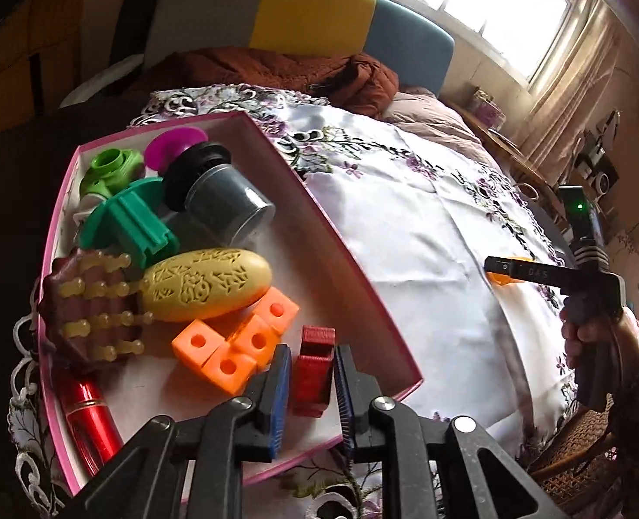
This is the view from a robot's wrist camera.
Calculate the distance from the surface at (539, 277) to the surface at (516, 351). That's roughly 78 millimeters.
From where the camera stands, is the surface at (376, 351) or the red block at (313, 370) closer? The red block at (313, 370), I think.
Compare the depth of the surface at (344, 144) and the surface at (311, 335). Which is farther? The surface at (344, 144), it's more distant.
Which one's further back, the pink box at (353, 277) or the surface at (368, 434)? The pink box at (353, 277) is more distant.
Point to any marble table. I don't see any marble table in this image.
